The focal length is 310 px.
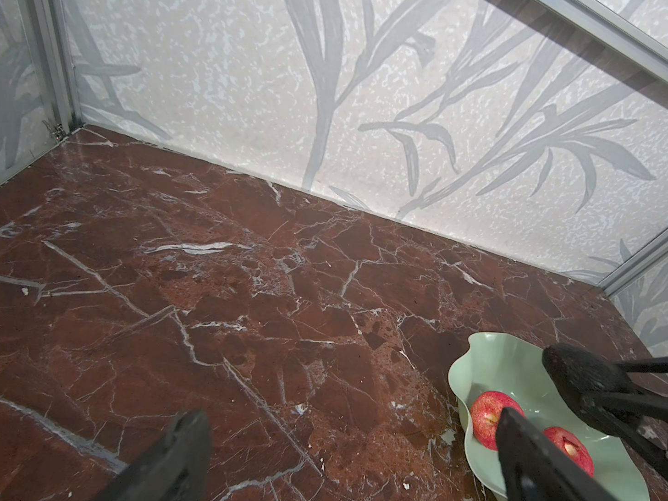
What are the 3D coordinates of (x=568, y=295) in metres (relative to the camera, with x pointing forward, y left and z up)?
(0.645, -0.515, -0.093)

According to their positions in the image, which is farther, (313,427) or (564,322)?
(564,322)

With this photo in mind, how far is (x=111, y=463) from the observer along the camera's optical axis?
0.24 meters

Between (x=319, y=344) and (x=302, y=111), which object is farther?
(x=302, y=111)

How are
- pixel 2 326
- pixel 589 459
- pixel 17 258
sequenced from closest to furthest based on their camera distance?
1. pixel 2 326
2. pixel 589 459
3. pixel 17 258

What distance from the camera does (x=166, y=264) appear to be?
14.89 inches

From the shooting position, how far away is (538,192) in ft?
2.02

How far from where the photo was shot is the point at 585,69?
18.65 inches

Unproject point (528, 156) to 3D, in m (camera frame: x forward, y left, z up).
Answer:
(0.566, -0.373, 0.169)

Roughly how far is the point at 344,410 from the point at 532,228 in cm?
59.5

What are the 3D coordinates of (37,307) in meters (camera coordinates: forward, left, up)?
(0.303, 0.273, -0.049)

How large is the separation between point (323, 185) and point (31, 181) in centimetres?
40.9

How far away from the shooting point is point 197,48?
46.9cm

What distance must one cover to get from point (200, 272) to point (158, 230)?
81mm

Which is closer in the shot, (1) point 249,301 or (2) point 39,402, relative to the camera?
(2) point 39,402

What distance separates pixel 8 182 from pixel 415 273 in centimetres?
54.7

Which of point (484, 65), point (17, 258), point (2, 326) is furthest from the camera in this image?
point (484, 65)

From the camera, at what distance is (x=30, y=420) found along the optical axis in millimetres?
248

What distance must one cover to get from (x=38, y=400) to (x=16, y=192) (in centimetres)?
24.9

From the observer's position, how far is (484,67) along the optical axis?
1.562 feet

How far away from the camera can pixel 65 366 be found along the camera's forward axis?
10.94 inches

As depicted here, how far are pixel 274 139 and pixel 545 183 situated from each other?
54.1 cm

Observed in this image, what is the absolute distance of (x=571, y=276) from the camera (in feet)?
2.51
